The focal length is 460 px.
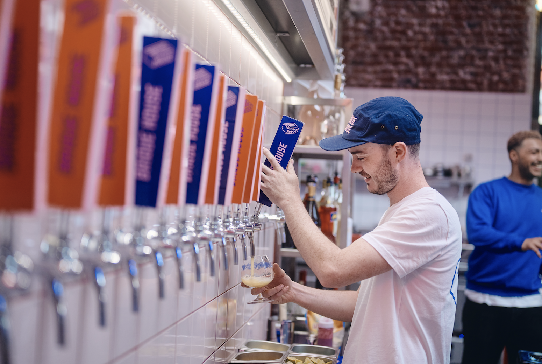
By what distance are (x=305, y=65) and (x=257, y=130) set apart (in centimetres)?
147

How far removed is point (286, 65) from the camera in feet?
7.97

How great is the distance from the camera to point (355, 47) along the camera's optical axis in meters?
5.46

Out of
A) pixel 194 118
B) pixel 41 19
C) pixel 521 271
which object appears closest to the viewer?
pixel 41 19

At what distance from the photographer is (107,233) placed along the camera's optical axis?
0.74m

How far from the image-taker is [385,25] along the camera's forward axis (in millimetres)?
5397

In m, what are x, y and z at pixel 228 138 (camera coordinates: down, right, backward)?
(-0.10, -0.10, -1.07)

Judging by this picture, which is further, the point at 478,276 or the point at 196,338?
the point at 478,276

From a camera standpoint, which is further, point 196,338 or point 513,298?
point 513,298

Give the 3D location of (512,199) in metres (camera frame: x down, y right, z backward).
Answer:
(0.11, 1.57, -3.01)

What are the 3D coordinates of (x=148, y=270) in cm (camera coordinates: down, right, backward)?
(20, -28, -107)

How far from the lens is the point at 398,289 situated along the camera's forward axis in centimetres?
138

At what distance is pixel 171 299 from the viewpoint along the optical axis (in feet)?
3.95

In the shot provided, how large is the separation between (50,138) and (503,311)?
294 cm

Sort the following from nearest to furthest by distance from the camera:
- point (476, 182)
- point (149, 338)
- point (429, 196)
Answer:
1. point (149, 338)
2. point (429, 196)
3. point (476, 182)

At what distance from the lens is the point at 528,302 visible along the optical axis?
2.85m

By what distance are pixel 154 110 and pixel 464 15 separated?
17.8 ft

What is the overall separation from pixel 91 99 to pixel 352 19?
5312mm

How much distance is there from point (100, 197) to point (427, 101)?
511 cm

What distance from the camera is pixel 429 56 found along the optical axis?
5.31 metres

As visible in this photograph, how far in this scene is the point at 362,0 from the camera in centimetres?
542

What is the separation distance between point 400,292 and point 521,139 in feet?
7.20

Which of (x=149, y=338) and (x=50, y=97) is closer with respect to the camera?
(x=50, y=97)
